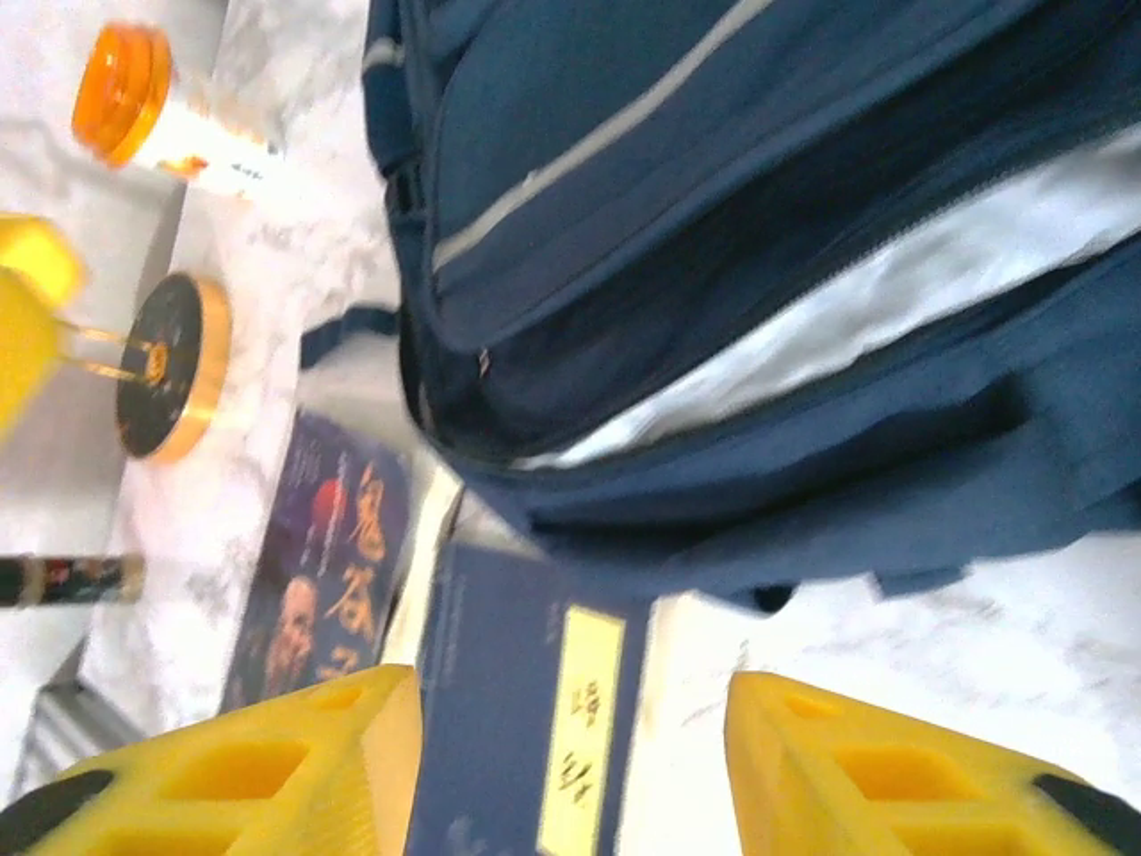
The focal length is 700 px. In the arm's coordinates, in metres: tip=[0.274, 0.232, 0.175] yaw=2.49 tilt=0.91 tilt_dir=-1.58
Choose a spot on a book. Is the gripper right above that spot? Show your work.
Book: pixel (323, 589)
Going straight down, the gripper lands at: (895, 655)
Gap right in the image ≈ -0.282 m
Gap up in the image ≈ 0.025 m
Image right, in the arm's axes = (cos(yaw), sin(yaw)) = (cos(2.49), sin(2.49)) = (-0.795, 0.606)
Image up, in the arm's axes = (-sin(yaw), cos(yaw)) = (-0.606, -0.795)
Move = gap right * image right + gap up * image up = -0.282 * (-0.795, 0.606) + 0.025 * (-0.606, -0.795) = (0.209, -0.191) m
Goal = tip + move = (0.274, 0.232) + (0.209, -0.191) = (0.483, 0.041) m
Length of the move = sqrt(0.209^2 + (-0.191)^2) = 0.283 m
Lined up (within 0.02 m)? 0.283 >= 0.02, so no
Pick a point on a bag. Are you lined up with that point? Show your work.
Bag: pixel (771, 277)
Going straight down, the gripper lands at: (895, 655)
Gap right in the image ≈ 0.000 m
Gap up in the image ≈ 0.096 m
Image right, in the arm's axes = (cos(yaw), sin(yaw)) = (cos(2.49), sin(2.49)) = (-0.795, 0.606)
Image up, in the arm's axes = (-sin(yaw), cos(yaw)) = (-0.606, -0.795)
Move = gap right * image right + gap up * image up = 0.000 * (-0.795, 0.606) + 0.096 * (-0.606, -0.795) = (-0.058, -0.076) m
Goal = tip + move = (0.274, 0.232) + (-0.058, -0.076) = (0.216, 0.156) m
Length of the move = sqrt((-0.058)^2 + (-0.076)^2) = 0.096 m
Lined up (within 0.02 m)? 0.096 >= 0.02, so no
